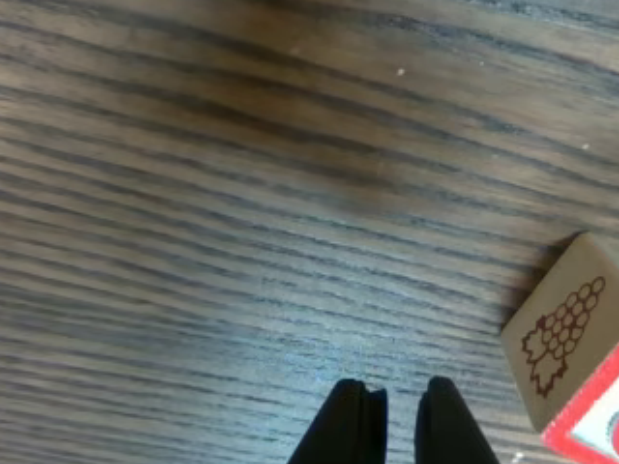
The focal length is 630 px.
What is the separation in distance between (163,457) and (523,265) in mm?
90

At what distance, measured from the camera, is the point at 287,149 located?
117 mm

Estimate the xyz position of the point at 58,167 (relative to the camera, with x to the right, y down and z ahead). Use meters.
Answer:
(-0.046, -0.012, 0.121)

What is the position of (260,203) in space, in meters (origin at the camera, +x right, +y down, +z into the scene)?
(-0.009, -0.005, 0.122)

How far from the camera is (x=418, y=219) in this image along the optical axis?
120 mm

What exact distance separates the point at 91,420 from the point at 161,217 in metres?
0.05

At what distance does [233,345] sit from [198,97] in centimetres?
5.2

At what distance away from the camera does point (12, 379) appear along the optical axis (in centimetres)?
14.1

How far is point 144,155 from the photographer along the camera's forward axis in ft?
0.39

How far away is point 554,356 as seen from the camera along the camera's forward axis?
0.357ft

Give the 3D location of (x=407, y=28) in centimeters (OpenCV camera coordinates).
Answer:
(1.7, -3.5, 10.6)

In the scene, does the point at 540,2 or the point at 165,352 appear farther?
the point at 165,352

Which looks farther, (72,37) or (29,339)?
(29,339)

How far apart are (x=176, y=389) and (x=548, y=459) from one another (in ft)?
0.28

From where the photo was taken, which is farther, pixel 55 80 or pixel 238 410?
pixel 238 410

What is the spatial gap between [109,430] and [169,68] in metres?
0.08

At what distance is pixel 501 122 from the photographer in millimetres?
112

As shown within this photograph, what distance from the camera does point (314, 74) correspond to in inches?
4.36

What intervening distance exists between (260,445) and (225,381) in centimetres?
1.8

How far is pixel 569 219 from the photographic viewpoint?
0.388ft

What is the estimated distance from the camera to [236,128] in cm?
11.6
